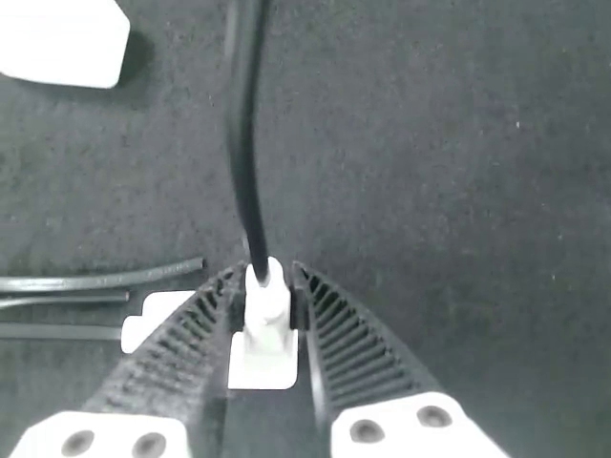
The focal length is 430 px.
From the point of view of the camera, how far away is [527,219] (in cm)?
15.5

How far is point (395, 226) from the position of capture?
0.506ft

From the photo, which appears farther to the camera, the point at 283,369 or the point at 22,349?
the point at 22,349

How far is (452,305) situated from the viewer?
5.92 inches

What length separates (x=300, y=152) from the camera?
0.158 m

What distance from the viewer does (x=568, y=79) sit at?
0.536 feet

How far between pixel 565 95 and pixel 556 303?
0.078m

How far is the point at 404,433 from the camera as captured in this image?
0.076 meters

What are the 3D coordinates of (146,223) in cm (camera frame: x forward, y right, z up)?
(15.5, -6.1, 0.2)

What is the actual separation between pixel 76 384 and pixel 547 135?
0.189 metres

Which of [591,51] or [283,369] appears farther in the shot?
[591,51]

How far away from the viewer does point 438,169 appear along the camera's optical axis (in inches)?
6.20

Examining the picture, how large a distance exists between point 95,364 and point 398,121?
137 mm

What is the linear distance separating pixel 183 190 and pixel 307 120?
0.052 m

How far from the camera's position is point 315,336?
103mm

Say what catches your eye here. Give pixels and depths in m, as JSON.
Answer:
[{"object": "white outlet socket", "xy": [57, 44], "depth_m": 0.154}, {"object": "white two-prong plug", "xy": [259, 329], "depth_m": 0.117}]

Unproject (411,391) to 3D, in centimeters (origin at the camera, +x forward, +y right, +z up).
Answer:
(8.6, 1.9, -3.2)

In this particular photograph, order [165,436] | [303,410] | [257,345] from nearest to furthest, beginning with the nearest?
[165,436]
[257,345]
[303,410]
